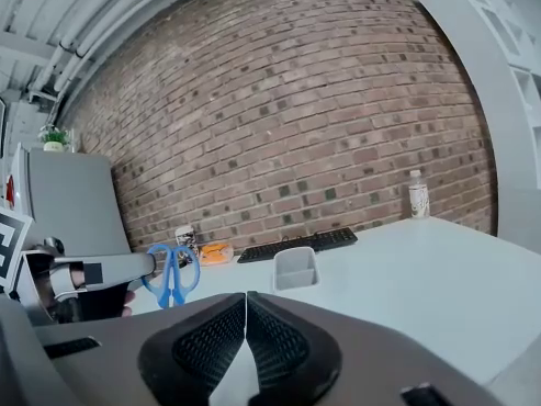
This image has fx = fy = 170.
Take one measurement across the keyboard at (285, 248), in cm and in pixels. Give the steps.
Real span ≈ 43.2 cm
Edges: (238, 259), (354, 234)
Span in the image = sqrt((354 - 238)^2 + (259 - 234)^2) = 119 px
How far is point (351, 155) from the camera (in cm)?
56.7
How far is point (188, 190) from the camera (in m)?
0.782
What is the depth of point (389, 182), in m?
0.538
